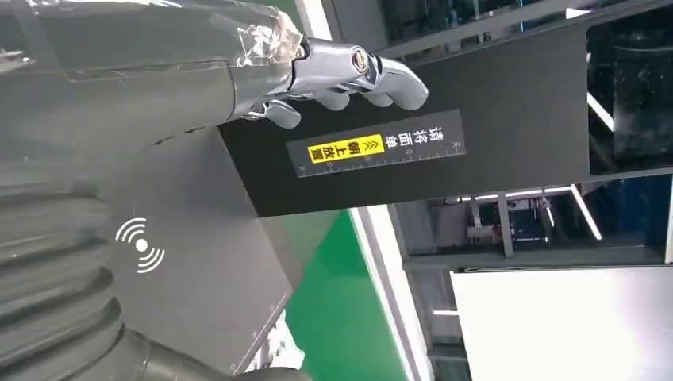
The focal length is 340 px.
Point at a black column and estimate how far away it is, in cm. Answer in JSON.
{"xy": [476, 88], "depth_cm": 31.9}
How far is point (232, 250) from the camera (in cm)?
44.7
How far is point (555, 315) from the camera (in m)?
2.546
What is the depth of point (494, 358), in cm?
287.0
